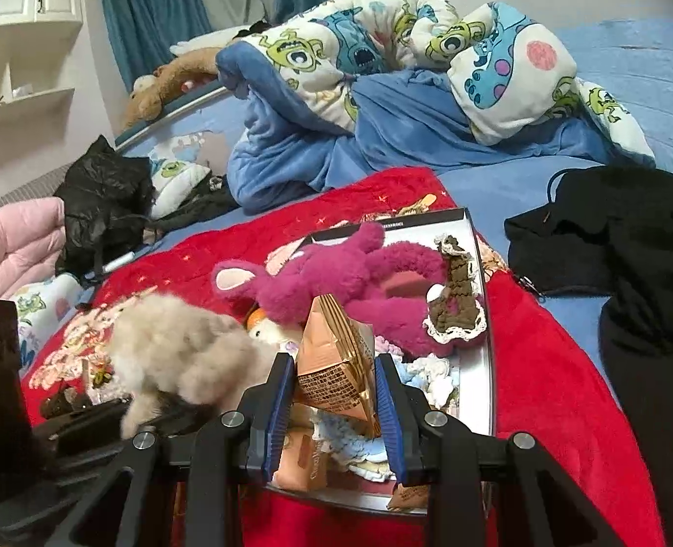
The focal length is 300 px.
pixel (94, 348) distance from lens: 39.4 centimeters
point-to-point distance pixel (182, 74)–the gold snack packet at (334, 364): 145.5 centimeters
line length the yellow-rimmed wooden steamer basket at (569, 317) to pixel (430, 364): not in this picture
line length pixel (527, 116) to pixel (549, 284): 54.0 centimeters
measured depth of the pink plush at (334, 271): 23.0 centimeters
